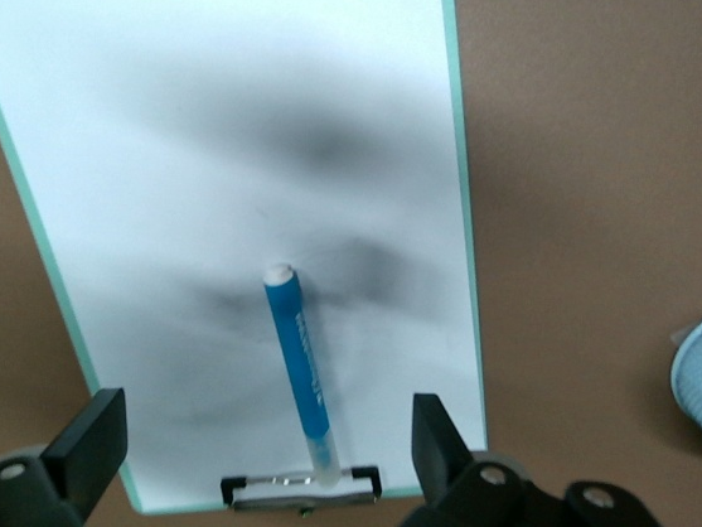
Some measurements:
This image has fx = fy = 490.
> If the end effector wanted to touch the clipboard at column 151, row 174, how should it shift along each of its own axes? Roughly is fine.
The gripper should go 6 cm to the left, 8 cm up and 9 cm forward.
